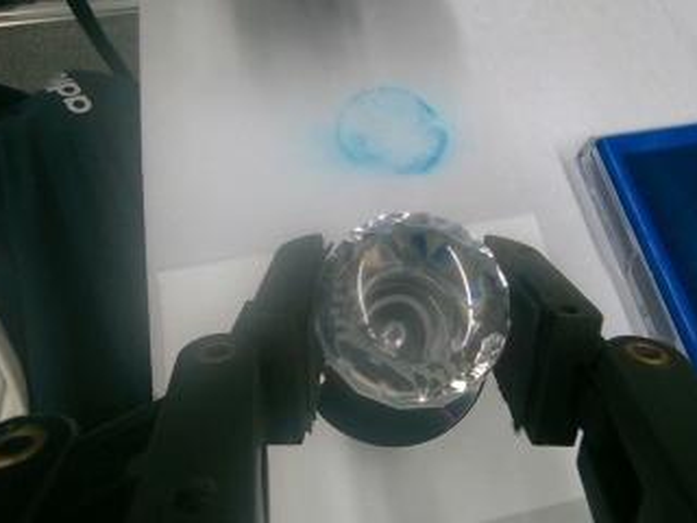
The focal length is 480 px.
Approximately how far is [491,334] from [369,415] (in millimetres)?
31

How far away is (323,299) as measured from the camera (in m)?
0.09

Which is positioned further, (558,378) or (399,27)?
(399,27)

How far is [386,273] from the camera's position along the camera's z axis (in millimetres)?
89

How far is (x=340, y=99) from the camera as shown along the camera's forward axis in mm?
213

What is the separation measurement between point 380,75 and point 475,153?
58mm

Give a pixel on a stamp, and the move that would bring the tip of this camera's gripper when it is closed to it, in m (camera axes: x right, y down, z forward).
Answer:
(410,312), offset (-0.001, 0.003, -0.024)

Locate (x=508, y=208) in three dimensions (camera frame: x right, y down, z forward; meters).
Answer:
(0.067, -0.022, 0.194)

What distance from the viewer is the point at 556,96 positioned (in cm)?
21.5

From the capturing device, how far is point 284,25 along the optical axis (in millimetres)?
228

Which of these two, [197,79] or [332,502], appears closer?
[332,502]

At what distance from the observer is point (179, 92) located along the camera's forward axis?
0.21 meters

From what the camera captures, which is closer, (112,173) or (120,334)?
(120,334)

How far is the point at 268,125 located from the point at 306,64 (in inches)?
1.48

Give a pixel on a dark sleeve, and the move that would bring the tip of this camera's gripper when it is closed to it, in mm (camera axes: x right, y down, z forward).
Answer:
(55, 219), offset (-142, -25, 100)

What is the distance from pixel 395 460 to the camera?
6.26 inches

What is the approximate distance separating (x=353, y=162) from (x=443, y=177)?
0.126ft

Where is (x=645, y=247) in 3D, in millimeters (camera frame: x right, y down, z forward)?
(112, -5, 174)

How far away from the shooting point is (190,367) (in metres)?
0.07
